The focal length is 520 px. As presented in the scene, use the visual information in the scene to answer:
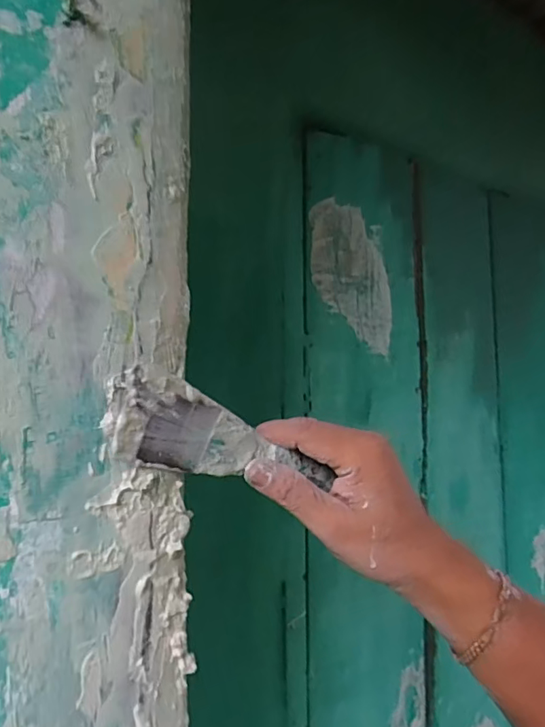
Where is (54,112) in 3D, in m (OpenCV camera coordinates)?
(-0.106, -0.122, 0.255)

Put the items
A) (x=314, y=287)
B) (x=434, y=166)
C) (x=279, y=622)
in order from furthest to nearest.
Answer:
1. (x=434, y=166)
2. (x=314, y=287)
3. (x=279, y=622)

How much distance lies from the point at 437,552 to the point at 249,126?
525 millimetres

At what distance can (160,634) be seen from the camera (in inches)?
9.98

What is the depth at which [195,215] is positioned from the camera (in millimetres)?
598

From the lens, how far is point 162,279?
0.276 meters

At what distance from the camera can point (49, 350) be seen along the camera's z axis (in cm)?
24.3

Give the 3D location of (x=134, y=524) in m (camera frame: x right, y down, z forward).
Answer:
(-0.067, 0.077, 0.252)

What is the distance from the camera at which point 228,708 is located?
0.580 m

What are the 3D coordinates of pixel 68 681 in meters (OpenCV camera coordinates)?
(-0.091, 0.141, 0.233)

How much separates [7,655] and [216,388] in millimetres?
385

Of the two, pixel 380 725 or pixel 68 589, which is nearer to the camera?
pixel 68 589

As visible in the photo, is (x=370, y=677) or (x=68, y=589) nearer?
(x=68, y=589)

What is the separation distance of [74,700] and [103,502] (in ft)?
0.282

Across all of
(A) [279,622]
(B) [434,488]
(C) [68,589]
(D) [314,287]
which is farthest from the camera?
(B) [434,488]

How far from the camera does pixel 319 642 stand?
62.1cm

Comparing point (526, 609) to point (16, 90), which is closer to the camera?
point (16, 90)

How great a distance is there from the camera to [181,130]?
0.968ft

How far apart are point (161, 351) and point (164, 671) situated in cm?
15.7

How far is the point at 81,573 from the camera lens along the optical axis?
239 mm

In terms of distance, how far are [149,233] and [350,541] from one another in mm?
197

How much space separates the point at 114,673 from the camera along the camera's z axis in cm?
24.2

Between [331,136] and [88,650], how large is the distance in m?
0.660
